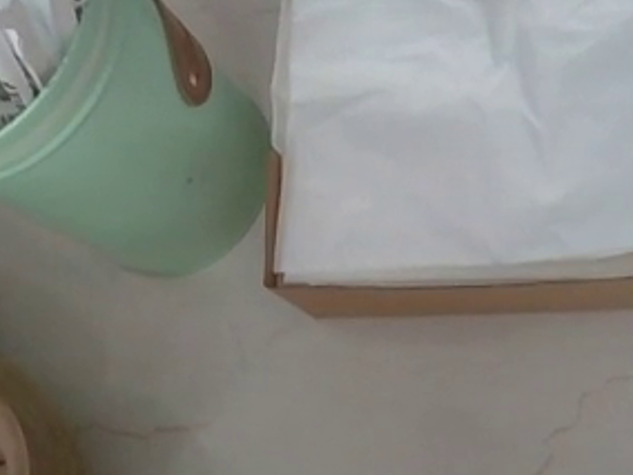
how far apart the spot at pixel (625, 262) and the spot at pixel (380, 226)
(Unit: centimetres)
A straight line from the spot at pixel (625, 262) to the spot at pixel (380, 226) would be 8.7 cm long.
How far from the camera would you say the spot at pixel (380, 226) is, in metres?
The camera is separated from the spot at pixel (380, 226) by 0.340 m.
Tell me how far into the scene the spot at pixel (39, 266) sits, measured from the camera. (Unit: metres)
The estimated depth of the spot at pixel (39, 266) from the camera is 0.450 m.
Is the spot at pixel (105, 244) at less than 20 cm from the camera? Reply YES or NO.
NO.
